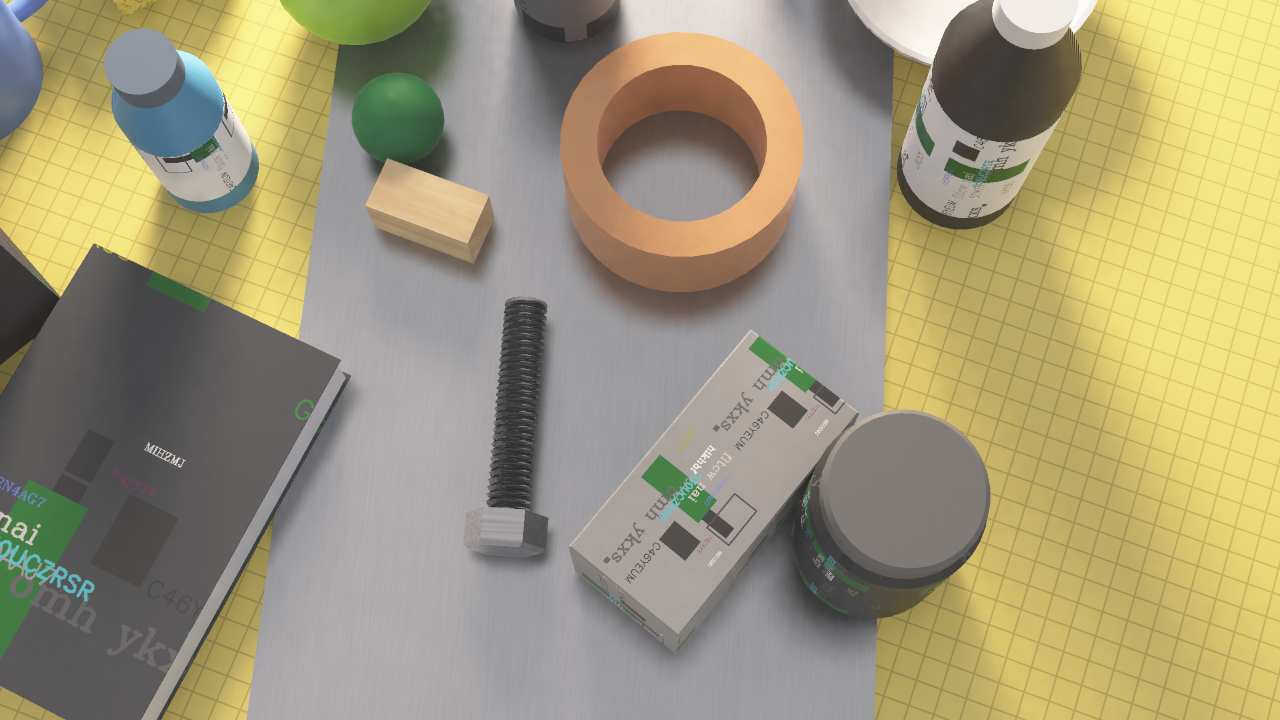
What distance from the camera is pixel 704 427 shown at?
0.665 meters

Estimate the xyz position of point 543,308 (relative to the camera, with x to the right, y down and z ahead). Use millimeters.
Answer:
(-43, -23, 727)

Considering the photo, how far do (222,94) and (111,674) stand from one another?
0.253m

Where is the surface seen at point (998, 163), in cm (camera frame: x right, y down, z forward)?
(15.2, -8.3, 68.4)

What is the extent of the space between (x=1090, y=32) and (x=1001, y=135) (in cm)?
16.4

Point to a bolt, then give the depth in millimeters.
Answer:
(513, 441), 705 millimeters

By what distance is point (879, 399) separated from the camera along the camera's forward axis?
73.5cm

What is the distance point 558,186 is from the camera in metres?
0.765

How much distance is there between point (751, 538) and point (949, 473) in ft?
0.291

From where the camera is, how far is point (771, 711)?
0.696 m

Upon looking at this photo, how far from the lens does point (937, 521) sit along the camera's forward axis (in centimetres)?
60.3

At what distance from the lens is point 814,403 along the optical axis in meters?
0.668

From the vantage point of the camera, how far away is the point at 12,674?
2.219 ft

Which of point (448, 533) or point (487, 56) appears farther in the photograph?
point (487, 56)

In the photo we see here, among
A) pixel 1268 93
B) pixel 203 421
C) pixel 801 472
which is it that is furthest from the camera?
pixel 1268 93

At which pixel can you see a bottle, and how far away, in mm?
[180,122], 684 mm

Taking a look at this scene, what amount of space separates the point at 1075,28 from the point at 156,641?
49.3cm

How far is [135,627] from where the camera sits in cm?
68.2

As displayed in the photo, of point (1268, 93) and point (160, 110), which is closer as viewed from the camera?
point (160, 110)
